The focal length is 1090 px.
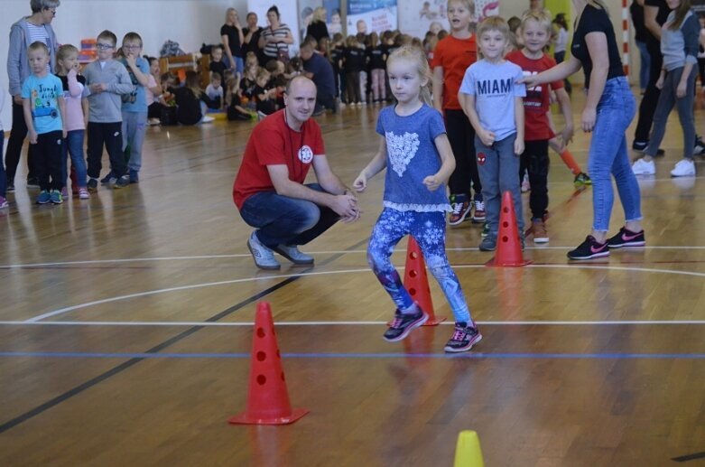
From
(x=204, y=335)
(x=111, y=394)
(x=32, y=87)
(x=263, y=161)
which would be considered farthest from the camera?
(x=32, y=87)

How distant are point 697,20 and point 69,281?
6.42m

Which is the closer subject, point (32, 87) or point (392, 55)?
point (392, 55)

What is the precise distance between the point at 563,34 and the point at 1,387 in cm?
1860

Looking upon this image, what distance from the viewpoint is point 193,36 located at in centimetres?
2356

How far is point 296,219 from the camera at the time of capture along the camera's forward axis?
6672mm

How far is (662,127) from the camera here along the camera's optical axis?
1014cm

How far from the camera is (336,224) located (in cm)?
842

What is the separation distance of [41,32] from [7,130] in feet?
27.7

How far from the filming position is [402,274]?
6438mm

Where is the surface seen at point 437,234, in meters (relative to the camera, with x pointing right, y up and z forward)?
(0.38, 0.00, 4.87)

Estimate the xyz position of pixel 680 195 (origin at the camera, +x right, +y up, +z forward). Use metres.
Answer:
(2.59, 0.30, 8.62)

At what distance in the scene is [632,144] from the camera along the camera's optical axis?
11945 mm

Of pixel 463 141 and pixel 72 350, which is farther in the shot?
pixel 463 141

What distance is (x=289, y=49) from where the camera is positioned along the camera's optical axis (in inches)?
926

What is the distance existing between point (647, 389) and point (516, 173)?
117 inches

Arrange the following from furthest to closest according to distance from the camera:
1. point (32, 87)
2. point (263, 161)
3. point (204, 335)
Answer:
1. point (32, 87)
2. point (263, 161)
3. point (204, 335)

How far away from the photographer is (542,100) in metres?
7.51

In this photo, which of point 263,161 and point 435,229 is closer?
point 435,229

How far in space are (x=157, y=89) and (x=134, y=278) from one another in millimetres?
6638

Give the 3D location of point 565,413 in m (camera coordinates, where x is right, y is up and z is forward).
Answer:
(0.75, -0.63, 3.86)

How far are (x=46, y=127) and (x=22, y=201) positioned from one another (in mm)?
840

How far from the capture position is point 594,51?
6.29 m
